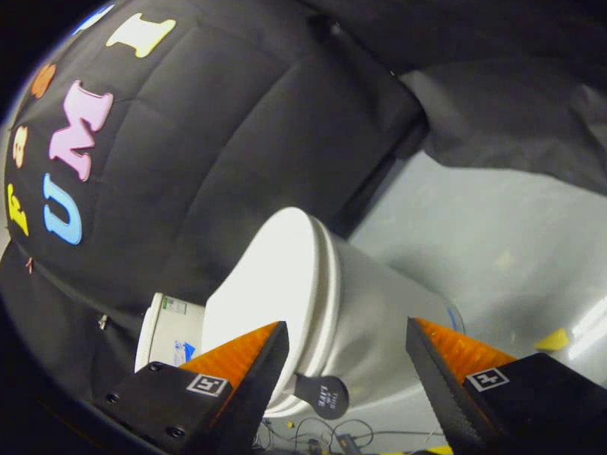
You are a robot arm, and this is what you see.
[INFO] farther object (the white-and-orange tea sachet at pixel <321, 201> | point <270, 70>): White-and-orange tea sachet not found
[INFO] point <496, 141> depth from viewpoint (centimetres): 46
